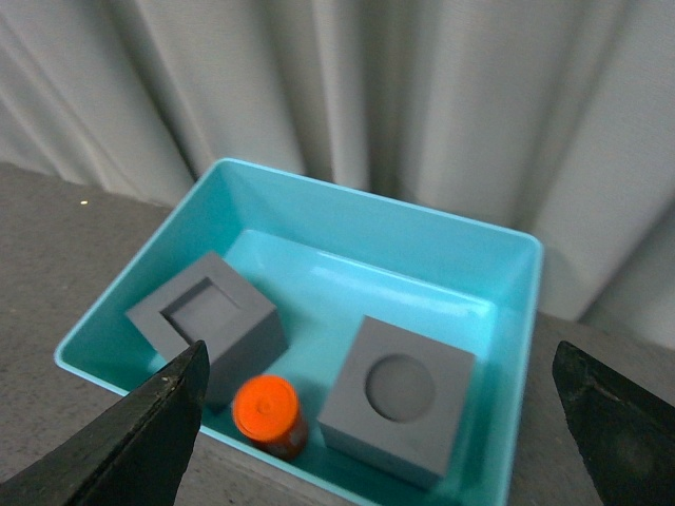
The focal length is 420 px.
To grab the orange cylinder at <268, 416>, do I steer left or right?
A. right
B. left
B
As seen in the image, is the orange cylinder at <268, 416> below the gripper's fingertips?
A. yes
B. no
A
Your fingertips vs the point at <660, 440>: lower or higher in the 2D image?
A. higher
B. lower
A
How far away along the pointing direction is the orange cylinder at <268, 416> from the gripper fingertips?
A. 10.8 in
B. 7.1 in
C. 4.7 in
C
